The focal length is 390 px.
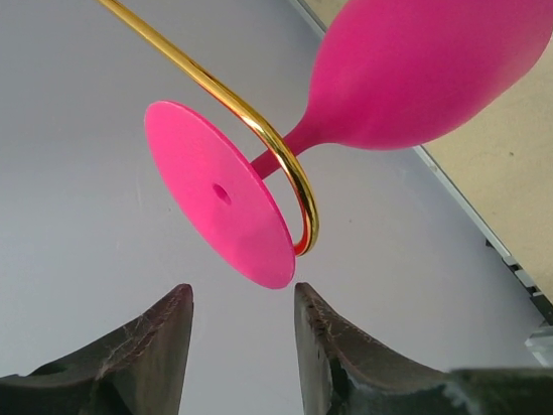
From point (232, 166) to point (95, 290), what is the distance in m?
0.28

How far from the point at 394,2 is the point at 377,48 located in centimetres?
2.2

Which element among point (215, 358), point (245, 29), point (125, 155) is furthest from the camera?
point (245, 29)

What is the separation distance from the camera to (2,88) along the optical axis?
0.38 m

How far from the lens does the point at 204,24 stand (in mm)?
478

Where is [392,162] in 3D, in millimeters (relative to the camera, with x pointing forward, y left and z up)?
(471, -137, 53)

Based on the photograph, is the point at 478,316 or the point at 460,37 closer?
the point at 460,37

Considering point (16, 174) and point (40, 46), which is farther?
point (40, 46)

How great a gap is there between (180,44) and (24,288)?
31.0 cm

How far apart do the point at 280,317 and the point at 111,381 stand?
1.043 feet

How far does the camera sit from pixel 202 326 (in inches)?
13.78

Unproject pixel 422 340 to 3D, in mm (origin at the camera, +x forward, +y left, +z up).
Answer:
(403, -151, -139)

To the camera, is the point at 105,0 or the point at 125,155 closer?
the point at 105,0

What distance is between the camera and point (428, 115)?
0.17 metres

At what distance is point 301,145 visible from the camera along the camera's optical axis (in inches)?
6.26

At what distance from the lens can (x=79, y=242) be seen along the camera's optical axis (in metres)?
0.35

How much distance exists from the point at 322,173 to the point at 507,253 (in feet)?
0.72

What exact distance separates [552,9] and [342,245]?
0.28 m

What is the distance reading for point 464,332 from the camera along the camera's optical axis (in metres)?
0.42

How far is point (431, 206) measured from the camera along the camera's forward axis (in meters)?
0.47

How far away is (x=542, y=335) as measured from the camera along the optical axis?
1.400 ft

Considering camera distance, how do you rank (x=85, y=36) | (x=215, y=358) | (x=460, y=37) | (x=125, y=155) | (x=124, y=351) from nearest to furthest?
(x=124, y=351) < (x=460, y=37) < (x=215, y=358) < (x=125, y=155) < (x=85, y=36)

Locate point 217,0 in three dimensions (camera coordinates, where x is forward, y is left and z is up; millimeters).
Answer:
(497, 75, 259)
